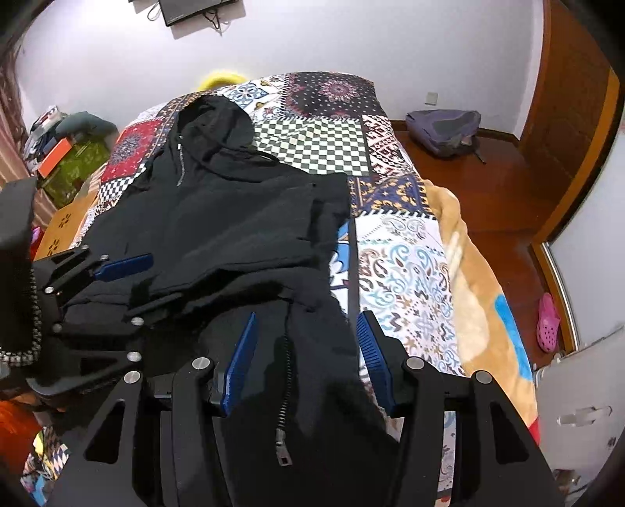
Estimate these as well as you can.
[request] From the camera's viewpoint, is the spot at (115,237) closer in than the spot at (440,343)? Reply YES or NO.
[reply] NO
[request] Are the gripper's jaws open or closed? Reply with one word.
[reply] Open
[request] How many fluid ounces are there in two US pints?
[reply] There are 32 US fluid ounces in two US pints.
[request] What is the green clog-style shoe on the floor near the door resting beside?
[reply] The shoe is pink, not green; it's beside the door frame.
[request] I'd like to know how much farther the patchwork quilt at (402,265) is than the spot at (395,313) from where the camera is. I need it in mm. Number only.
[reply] 29
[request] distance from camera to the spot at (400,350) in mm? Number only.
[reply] 83
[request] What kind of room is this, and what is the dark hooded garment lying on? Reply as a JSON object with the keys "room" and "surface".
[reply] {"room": "bedroom", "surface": "bed"}
